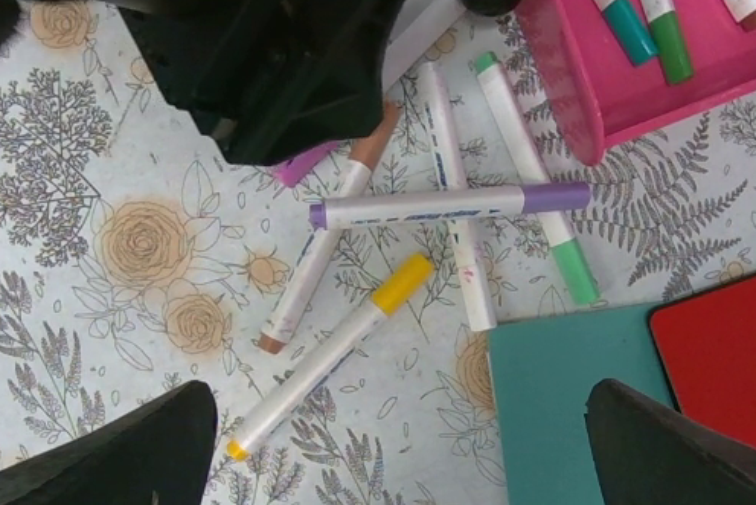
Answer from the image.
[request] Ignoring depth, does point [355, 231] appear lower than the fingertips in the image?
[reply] no
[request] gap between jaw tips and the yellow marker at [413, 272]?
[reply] 15.1cm
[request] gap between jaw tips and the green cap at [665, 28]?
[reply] 23.6cm
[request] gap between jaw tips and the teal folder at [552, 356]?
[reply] 17.4cm
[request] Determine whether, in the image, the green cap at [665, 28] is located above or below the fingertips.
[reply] above
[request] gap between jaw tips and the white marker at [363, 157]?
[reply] 17.0cm
